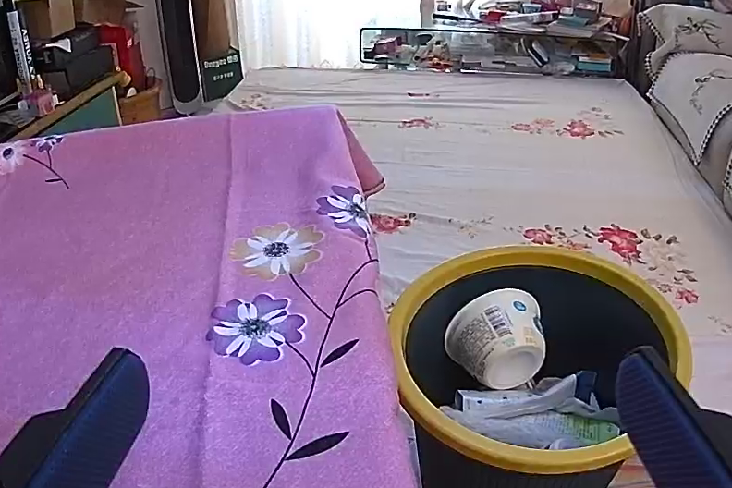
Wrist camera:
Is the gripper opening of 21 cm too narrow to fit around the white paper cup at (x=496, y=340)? no
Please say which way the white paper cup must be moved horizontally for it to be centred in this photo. left
